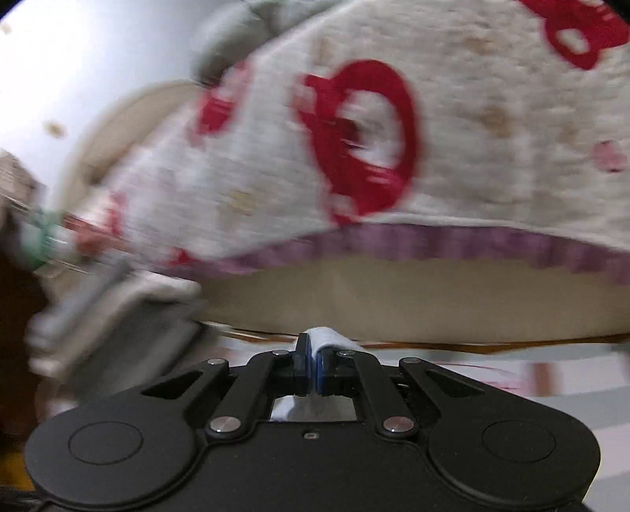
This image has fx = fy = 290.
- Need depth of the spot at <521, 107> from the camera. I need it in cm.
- Around 23 cm.
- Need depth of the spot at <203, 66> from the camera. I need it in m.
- Close to 0.47 m.
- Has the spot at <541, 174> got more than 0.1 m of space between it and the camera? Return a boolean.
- true
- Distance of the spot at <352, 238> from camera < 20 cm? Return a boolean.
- false
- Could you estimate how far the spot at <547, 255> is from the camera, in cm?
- 28 cm, roughly.
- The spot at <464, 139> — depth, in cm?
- It's 29 cm away.
